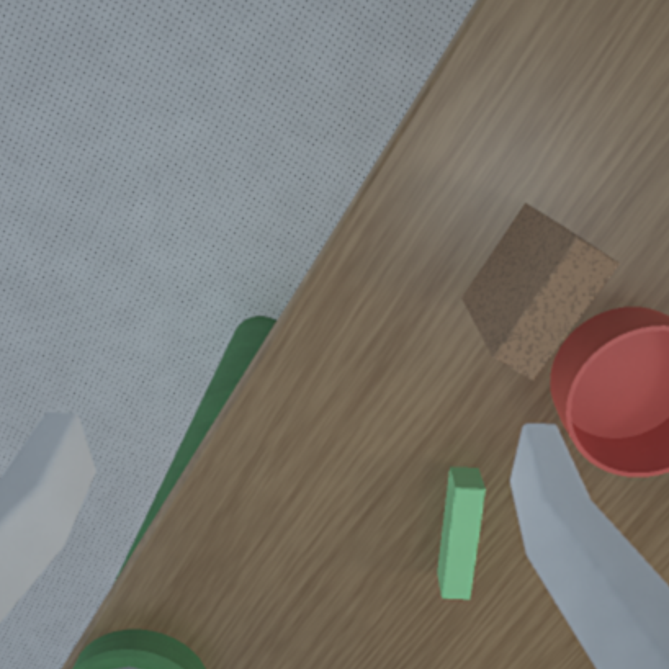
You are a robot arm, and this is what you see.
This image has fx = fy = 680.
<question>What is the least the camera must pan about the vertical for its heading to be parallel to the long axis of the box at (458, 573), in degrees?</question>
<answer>1</answer>
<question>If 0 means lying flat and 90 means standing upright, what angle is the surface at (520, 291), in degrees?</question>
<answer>90</answer>
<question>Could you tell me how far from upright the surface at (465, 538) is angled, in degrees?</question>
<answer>90</answer>
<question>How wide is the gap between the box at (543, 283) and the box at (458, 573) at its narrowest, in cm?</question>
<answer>9.3</answer>
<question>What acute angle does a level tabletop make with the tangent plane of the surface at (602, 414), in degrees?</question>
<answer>0</answer>
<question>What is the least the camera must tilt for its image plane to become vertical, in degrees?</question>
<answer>70</answer>
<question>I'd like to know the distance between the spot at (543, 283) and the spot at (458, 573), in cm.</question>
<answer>20.1</answer>
